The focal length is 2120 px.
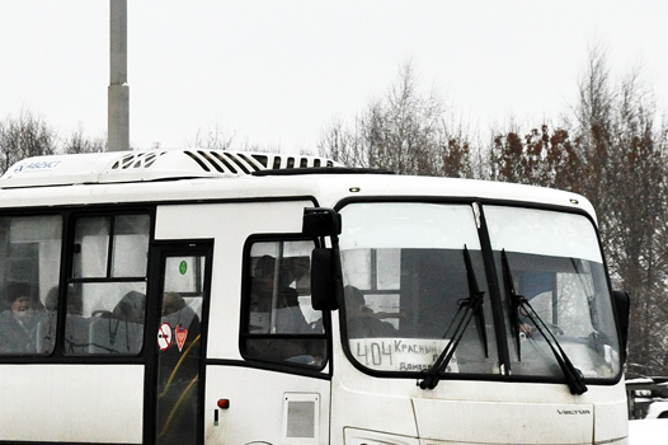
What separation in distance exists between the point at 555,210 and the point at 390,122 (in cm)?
5859

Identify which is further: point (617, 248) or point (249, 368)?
point (617, 248)

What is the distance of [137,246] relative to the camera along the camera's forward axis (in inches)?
633

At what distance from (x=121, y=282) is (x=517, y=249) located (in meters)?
3.09

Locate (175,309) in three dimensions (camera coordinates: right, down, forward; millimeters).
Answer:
(-1170, 644, 15688)

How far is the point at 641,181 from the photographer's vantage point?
64.6 metres

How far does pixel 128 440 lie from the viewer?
15763 mm

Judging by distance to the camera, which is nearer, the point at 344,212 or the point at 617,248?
the point at 344,212

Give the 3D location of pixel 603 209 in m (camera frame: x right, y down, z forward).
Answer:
(8.16, -0.40, 64.76)

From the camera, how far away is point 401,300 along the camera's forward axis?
1472 cm

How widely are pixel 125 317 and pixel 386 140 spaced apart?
58061 mm

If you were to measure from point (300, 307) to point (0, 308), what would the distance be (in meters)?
3.20

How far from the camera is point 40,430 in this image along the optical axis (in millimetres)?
16402

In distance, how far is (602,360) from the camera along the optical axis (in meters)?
15.2

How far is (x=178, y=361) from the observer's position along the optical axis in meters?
15.6

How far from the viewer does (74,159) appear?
17.2m

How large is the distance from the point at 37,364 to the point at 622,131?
175ft

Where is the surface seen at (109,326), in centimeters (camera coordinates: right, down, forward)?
(-171, 79, 1615)

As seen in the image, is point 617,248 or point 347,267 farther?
point 617,248

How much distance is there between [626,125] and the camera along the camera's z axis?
2707 inches

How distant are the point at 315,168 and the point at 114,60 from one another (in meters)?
6.00
